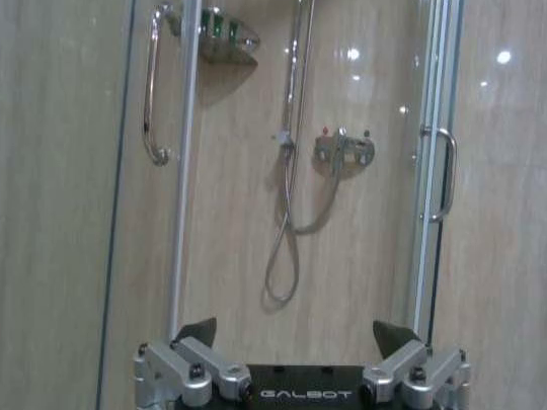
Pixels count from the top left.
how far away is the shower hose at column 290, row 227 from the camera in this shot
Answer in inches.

47.6 inches or so.

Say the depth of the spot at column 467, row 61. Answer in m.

Its depth is about 1.075 metres.

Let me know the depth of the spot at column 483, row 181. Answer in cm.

It's about 105.5 centimetres away.

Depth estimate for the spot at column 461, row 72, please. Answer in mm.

The camera is 1064 millimetres from the spot at column 461, row 72.

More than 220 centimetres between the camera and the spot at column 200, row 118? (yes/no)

no

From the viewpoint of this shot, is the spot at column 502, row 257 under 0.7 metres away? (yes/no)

no

